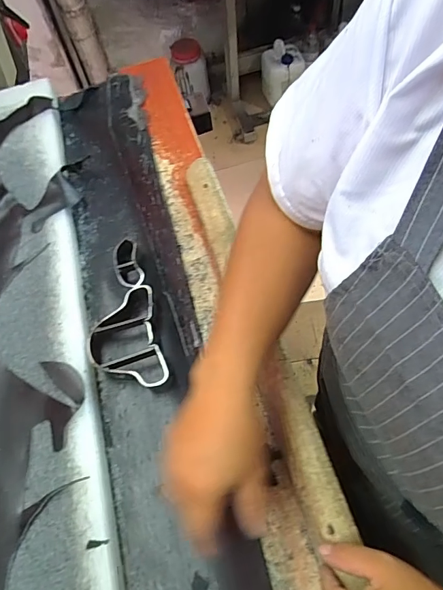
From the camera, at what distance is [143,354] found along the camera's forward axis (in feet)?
1.692

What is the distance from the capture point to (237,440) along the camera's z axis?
34.1cm

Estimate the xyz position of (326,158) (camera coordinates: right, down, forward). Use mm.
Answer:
(77, -100, 315)

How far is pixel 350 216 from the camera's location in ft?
0.947

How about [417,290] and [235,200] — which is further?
[235,200]

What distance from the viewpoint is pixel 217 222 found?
56.1 cm

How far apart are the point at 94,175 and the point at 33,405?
1.250 ft

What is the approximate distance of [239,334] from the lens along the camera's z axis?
363 millimetres

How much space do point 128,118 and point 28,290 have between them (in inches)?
13.36

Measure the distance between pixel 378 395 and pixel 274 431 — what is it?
0.201 metres

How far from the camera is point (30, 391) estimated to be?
501mm

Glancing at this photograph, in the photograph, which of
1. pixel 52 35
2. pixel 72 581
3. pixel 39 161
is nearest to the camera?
pixel 72 581

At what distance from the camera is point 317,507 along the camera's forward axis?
1.317 ft

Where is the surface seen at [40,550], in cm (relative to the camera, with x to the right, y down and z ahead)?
(-17.8, 25.1, 42.4)

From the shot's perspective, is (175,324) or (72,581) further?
(175,324)

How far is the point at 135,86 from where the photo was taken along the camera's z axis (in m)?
0.755

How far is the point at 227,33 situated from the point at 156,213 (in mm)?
1790

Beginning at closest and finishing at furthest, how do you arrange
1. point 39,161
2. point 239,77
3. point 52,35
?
point 39,161 < point 52,35 < point 239,77

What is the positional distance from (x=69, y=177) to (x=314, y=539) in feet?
1.957

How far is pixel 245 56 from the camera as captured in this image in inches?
79.30

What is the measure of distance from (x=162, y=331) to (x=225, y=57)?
198.5 centimetres

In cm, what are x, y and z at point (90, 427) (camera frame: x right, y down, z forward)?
(-14.4, 14.6, 47.5)

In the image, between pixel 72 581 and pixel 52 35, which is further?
pixel 52 35
